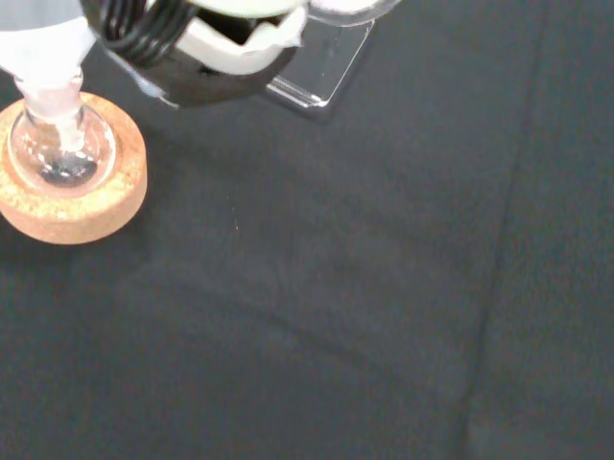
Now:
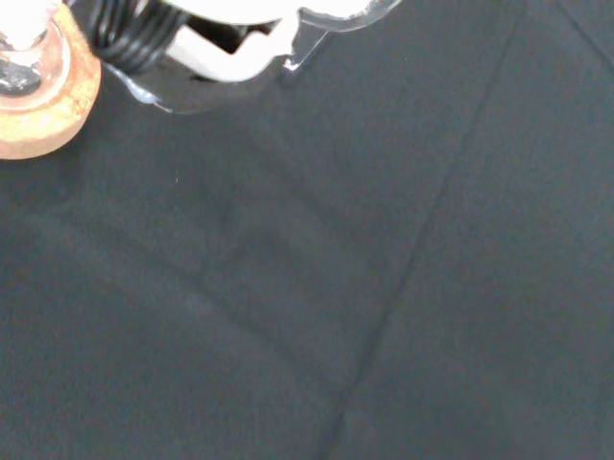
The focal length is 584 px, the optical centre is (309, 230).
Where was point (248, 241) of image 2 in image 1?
[318, 269]
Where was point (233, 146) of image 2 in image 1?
[283, 186]
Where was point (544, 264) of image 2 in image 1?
out of view
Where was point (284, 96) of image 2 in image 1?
[322, 131]
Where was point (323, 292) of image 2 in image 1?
[409, 305]
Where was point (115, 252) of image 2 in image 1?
[192, 304]
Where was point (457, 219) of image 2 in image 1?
[538, 205]
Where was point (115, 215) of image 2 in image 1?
[186, 271]
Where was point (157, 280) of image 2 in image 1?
[237, 323]
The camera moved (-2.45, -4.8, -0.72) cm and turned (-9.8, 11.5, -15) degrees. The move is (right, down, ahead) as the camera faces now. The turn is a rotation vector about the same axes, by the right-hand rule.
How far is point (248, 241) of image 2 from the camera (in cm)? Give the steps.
Match in image 1: (318, 269)
Lens distortion: small
Corrected for the turn = (318, 269) rotated by (9.8, -11.5, 15) degrees = (203, 155)
Parallax in y = 155 - 241 = -86 px
Pixels from centre = 155 - 230 = -75 px
Depth = (focal length * move down - pixels from centre * move ahead) / parallax = (584 * (-4.8) - (-75) * (-0.72)) / (-86) = (-2803.2 - 54) / (-86) = -2857.2 / (-86) = 33.2 cm
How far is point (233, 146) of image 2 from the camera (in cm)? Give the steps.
Match in image 1: (283, 186)
Lens distortion: small
Corrected for the turn = (283, 186) rotated by (9.8, -11.5, 15) degrees = (188, 60)
Parallax in y = 60 - 146 = -86 px
Pixels from centre = 60 - 230 = -170 px
Depth = (focal length * move down - pixels from centre * move ahead) / parallax = (584 * (-4.8) - (-170) * (-0.72)) / (-86) = (-2803.2 - 122.4) / (-86) = -2925.6 / (-86) = 34.0 cm
